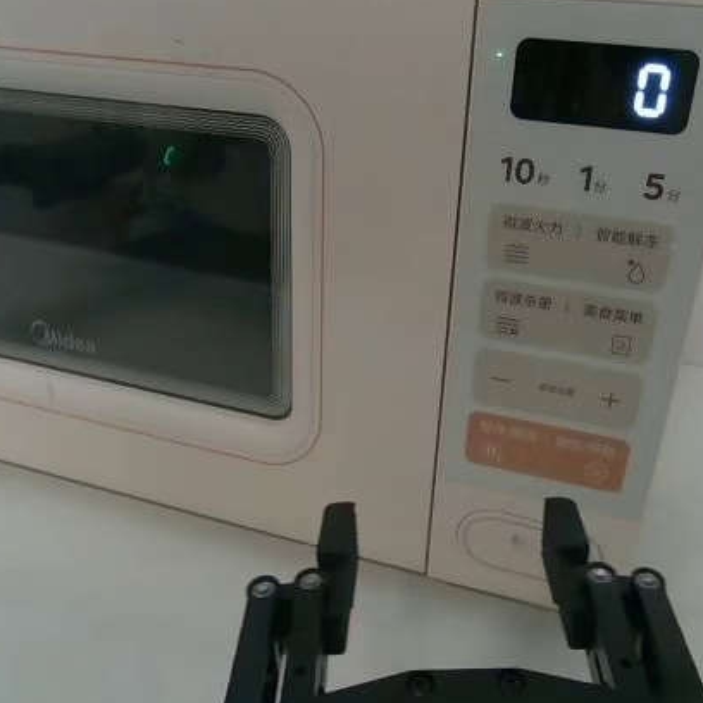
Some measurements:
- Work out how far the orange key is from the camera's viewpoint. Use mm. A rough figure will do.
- roughly 251 mm
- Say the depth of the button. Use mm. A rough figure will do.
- roughly 267 mm
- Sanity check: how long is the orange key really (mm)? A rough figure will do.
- roughly 59 mm
